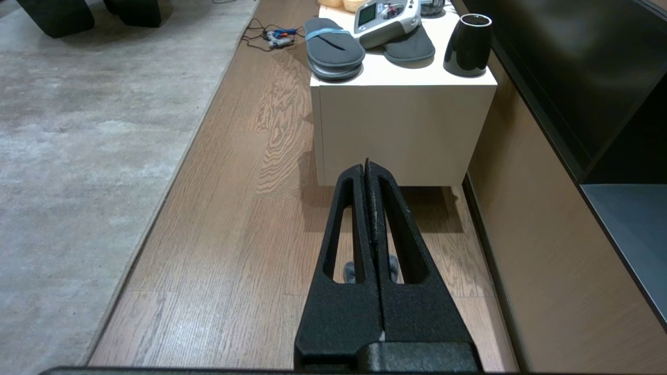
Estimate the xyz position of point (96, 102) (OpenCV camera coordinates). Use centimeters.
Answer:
(-94.2, -33.6, 135.0)

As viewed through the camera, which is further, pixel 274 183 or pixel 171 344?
pixel 274 183

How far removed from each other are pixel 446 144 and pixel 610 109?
0.34 meters

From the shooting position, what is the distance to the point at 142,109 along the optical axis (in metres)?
1.32

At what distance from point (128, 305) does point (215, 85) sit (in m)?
0.95

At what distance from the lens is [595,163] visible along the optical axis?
1.589ft

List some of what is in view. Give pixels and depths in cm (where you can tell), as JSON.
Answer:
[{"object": "cloth", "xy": [348, 271]}, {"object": "floor", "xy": [235, 235], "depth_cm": 91.6}]

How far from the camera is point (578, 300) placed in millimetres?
515

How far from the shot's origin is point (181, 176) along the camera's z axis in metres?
1.07

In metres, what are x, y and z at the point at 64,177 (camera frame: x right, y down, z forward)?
(-0.849, -0.030, 1.070)

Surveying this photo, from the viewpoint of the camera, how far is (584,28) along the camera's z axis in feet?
1.77

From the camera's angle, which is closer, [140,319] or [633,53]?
[633,53]

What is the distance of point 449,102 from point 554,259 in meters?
0.36

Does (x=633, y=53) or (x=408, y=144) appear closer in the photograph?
(x=633, y=53)

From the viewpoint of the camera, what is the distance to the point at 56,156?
3.728ft

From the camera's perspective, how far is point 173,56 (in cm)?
161.0

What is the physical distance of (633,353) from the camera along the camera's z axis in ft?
1.35

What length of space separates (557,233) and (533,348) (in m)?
0.25
